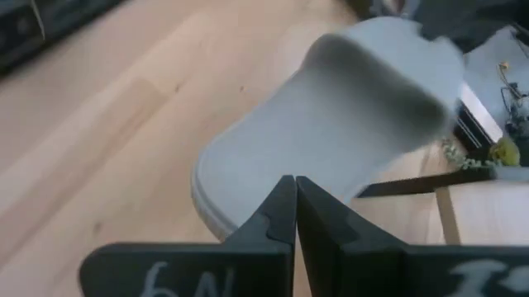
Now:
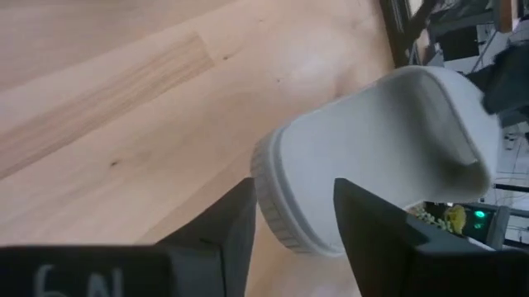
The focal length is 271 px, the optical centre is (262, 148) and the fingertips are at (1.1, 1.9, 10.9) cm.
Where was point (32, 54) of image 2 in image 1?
out of view
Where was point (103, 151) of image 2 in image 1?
[83, 218]
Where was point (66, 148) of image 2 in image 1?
[48, 226]
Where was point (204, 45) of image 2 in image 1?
[152, 85]
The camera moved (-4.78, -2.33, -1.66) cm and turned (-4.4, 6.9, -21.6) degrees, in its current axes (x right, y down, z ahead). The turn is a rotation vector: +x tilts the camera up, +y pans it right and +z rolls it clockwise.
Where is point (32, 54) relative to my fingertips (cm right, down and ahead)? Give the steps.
In image 1: out of view, so can't triangulate
Estimated depth ~ 18.1 cm
Right of the camera ~ -15.6 cm
Down from the camera ~ -6.4 cm
From the fingertips = (right, down, depth) - fingertips = (-15.6, -6.4, 18.1) - (1.1, 1.9, 10.9) = (-16.7, -8.3, 7.2) cm
Between the fingers? no
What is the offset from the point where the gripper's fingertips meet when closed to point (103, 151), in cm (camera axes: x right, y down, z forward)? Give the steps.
In image 1: (83, 218)
Lens distortion: small
With the camera's turn undone = (83, 218) rotated by (4.4, -6.9, 21.6) degrees = (23, 119)
Shift in x = 23 - 103 = -80 px
Pixels from centre = 23 - 262 = -239 px
Depth = (focal length * move right - pixels from centre * move ahead) / shift = (271 * (-4.78) - (-239) * (-1.66)) / (-80) = (-1295.38 - 396.74) / (-80) = -1692.12 / (-80) = 21.2 cm
Right of the camera ~ -12.6 cm
Down from the camera ~ 0.3 cm
From the fingertips = (right, down, depth) - fingertips = (-12.6, 0.3, 21.2) - (1.1, 1.9, 10.9) = (-13.7, -1.6, 10.3) cm
Between the fingers? no
